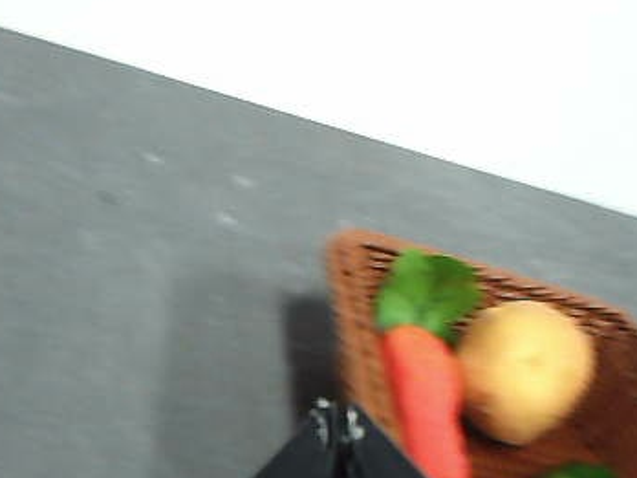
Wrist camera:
Q: Distance of the spot at (48,301) from the lens? A rough figure will do. Use a full sentence.
A: The depth of the spot at (48,301) is 38 cm.
Q: Please estimate how far the spot at (24,55) lies from the spot at (48,301). A rough figure will do. Use a full sentence.
A: The spot at (24,55) and the spot at (48,301) are 34 cm apart.
Q: The spot at (24,193) is how far from the camera? A rough figure will do. Use a full sentence.
A: The spot at (24,193) has a depth from the camera of 47 cm.
Q: Tell me how far into the scene the spot at (253,22) sits, measured from the camera. A rough figure will do. Use a full sentence.
A: The scene depth at the spot at (253,22) is 72 cm.
Q: Calculate the distance from the spot at (37,97) to the spot at (24,193). A rough figure will do. Use a full sentence.
A: The actual distance between the spot at (37,97) and the spot at (24,193) is close to 16 cm.
Q: Is the spot at (581,85) nearer the camera than the spot at (140,249) is? Return a boolean.
A: false
Q: What's the z-distance of the spot at (24,55) from the camera? A rough figure will do. Use a full sentence.
A: The spot at (24,55) lies at roughly 66 cm from the camera.
